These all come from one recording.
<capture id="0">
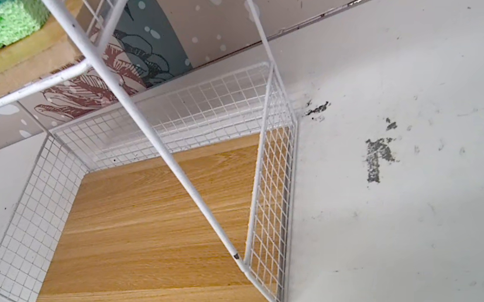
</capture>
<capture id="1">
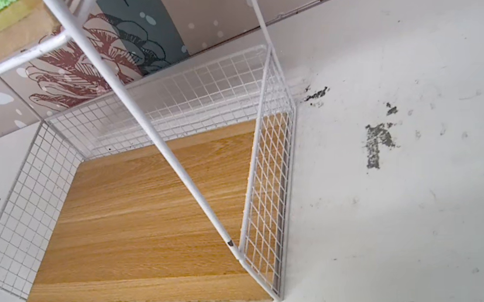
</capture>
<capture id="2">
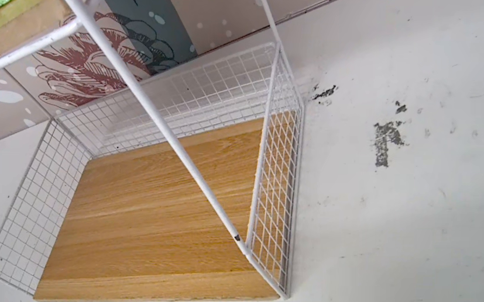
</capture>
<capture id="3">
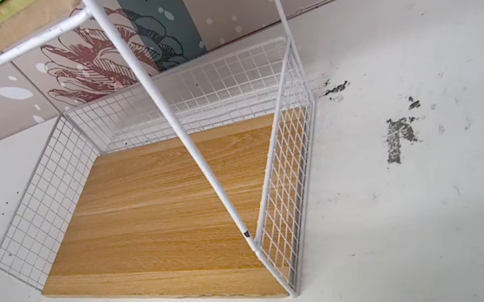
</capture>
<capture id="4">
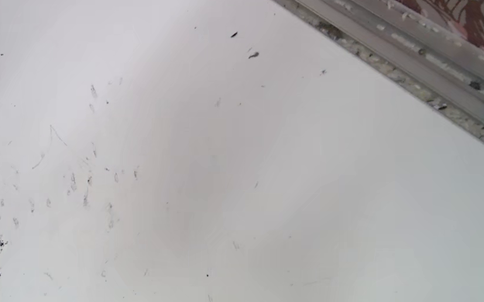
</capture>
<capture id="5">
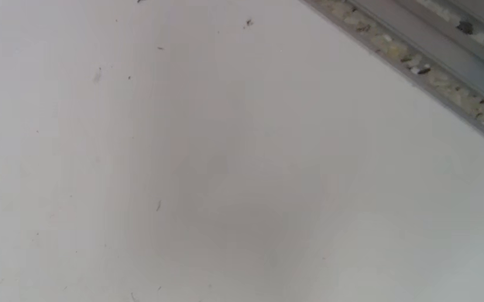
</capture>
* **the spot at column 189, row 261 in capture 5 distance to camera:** 16.0 centimeters
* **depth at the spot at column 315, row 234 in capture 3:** 33.2 centimeters
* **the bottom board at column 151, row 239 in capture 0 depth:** 40.2 centimeters
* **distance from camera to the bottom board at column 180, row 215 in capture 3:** 39.3 centimeters
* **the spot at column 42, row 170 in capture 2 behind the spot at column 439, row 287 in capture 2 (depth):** 31.6 centimeters
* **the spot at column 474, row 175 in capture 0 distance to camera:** 32.8 centimeters
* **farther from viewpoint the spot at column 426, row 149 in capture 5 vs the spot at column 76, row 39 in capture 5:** the spot at column 76, row 39 in capture 5
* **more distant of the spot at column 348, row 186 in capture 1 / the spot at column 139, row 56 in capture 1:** the spot at column 139, row 56 in capture 1
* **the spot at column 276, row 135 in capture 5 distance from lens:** 16.5 centimeters
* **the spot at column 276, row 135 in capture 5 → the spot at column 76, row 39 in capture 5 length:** 10.8 centimeters
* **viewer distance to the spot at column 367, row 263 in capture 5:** 14.7 centimeters
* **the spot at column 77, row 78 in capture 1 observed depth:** 66.3 centimeters
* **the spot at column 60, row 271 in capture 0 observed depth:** 42.7 centimeters
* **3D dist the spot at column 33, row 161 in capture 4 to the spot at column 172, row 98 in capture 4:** 13.1 centimeters
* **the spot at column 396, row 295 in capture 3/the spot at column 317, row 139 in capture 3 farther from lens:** the spot at column 317, row 139 in capture 3
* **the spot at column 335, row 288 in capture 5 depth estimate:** 14.7 centimeters
